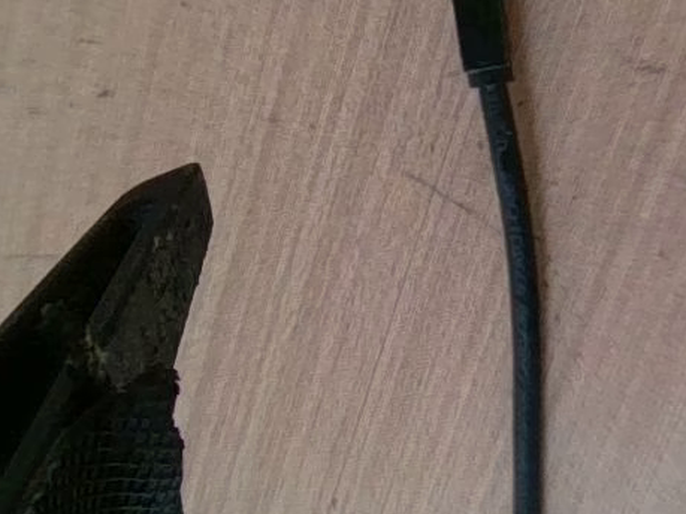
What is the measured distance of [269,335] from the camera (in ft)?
0.665

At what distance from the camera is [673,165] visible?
0.547ft

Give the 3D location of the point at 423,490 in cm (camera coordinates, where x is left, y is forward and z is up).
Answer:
(-1.7, 20.1, -4.8)

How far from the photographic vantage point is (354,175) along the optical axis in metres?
0.187

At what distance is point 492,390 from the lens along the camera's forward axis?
0.190 meters

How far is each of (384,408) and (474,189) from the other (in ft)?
0.163

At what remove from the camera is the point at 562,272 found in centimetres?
17.9

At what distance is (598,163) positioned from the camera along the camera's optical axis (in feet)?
0.561

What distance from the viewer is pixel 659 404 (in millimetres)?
180

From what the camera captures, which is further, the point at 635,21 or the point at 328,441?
the point at 328,441

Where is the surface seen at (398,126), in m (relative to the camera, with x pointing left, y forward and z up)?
(-0.011, 0.182, 0.024)

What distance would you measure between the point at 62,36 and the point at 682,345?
0.134 metres

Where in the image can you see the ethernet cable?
[514,286]

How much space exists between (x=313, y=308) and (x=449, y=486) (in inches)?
1.80

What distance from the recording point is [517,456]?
19.1cm

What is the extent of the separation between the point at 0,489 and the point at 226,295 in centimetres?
12.7
